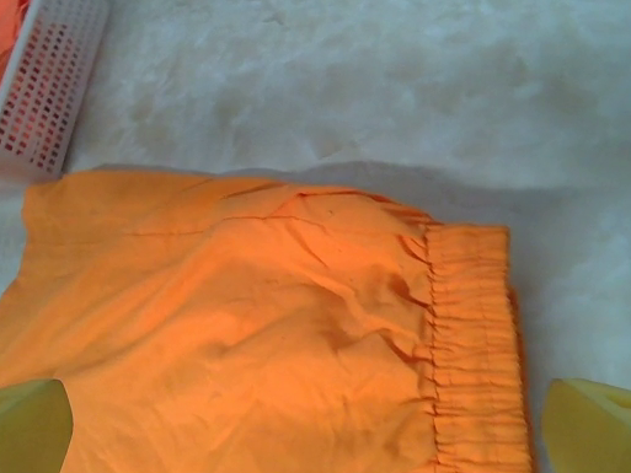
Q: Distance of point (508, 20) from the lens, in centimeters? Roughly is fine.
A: roughly 33 centimeters
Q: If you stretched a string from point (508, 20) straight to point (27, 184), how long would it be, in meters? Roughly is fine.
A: roughly 0.50 meters
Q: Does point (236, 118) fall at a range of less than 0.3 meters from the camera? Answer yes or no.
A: no
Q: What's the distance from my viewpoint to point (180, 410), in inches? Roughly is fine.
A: roughly 12 inches
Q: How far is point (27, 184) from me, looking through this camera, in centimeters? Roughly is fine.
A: roughly 52 centimeters
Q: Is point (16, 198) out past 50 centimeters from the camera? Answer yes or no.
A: yes
